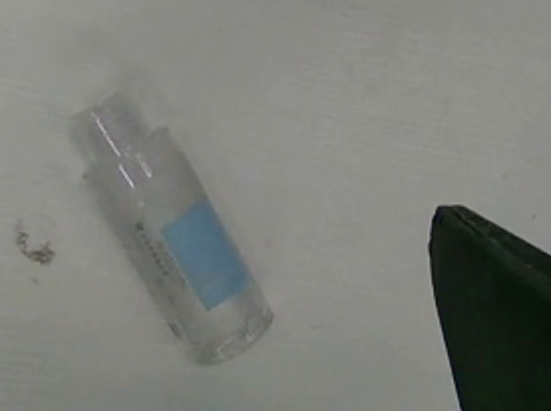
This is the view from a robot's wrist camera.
How far away from the viewer does pixel 251,159 sit? -> about 34 centimetres
i need the depth for pixel 122,253 -> about 34 centimetres
For this image, determine the depth of pixel 378,14. -> about 35 centimetres
Depth to pixel 18,175, please. -> about 32 centimetres
Could you tell me how far apart pixel 378,14 and pixel 251,159 really are? -> about 9 centimetres
In this photo, does pixel 482,98 lie less than 20 centimetres from the point the shot was taken from? Write 1 for yes and 0 for no. -> 0
What depth does the camera see pixel 86,360 at? -> about 34 centimetres
In this picture, how far from the camera is pixel 164,50? -> about 33 centimetres
